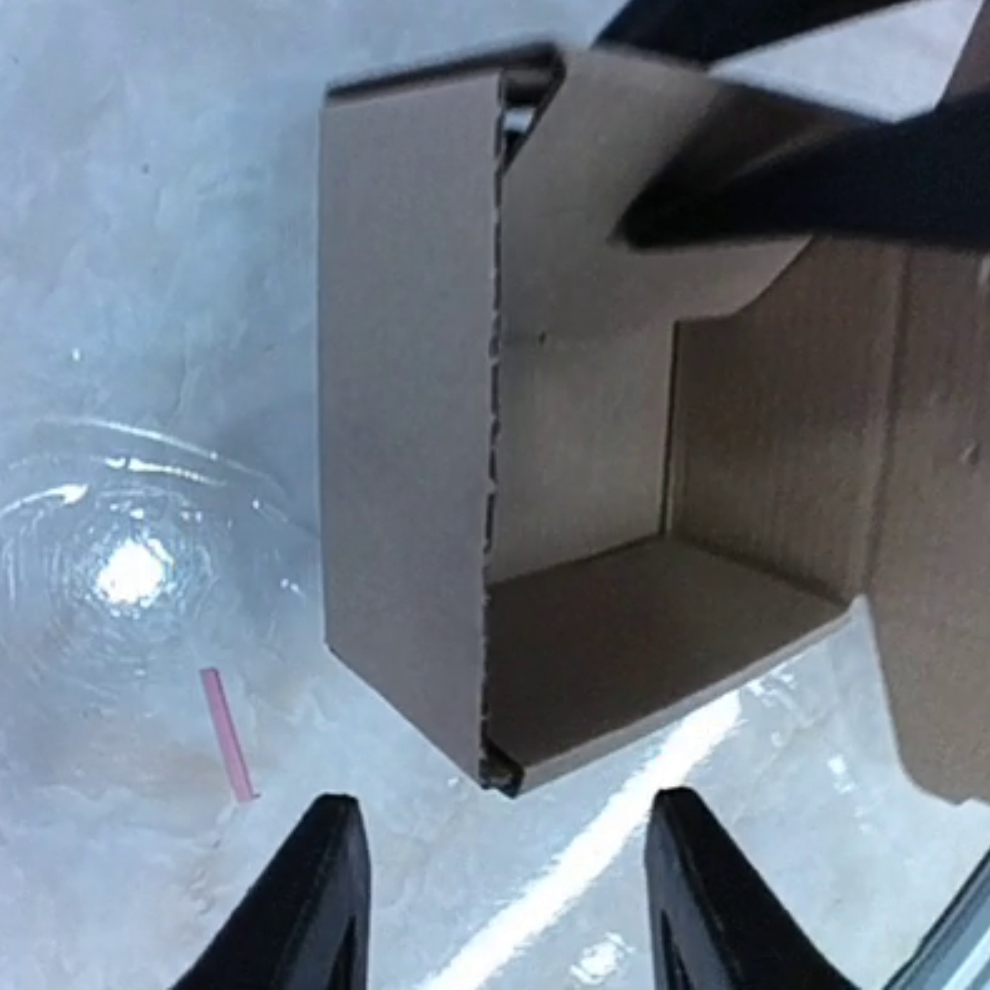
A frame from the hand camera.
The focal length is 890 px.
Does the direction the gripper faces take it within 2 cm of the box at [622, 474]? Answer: no
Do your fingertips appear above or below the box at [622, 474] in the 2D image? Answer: Below.
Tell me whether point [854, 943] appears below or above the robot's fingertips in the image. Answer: Below.
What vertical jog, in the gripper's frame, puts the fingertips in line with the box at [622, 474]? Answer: Down by 28 mm.
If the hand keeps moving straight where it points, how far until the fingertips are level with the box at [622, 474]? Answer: Roughly 124 mm.
